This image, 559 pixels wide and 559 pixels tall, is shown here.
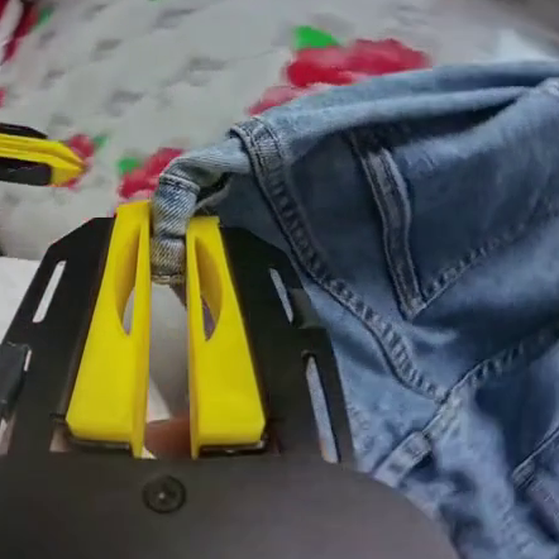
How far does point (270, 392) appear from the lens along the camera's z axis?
0.07m

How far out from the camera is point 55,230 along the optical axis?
0.37m

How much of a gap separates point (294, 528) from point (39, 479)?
1.54 inches

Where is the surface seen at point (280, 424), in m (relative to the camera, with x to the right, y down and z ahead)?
(0.001, 0.028, 0.068)

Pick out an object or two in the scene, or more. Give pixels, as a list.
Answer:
- blue jeans (502, 232)

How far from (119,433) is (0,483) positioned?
0.91 inches

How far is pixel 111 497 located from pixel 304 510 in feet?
0.10

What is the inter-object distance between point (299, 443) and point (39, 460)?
0.04 meters

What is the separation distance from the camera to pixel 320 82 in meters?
0.30

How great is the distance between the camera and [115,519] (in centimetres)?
4.3

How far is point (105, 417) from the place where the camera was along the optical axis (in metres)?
0.06

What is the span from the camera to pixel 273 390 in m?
0.07

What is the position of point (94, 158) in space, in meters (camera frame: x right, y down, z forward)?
(-0.207, -0.138, 0.353)

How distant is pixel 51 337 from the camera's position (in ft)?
0.22

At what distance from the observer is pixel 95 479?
0.151 ft
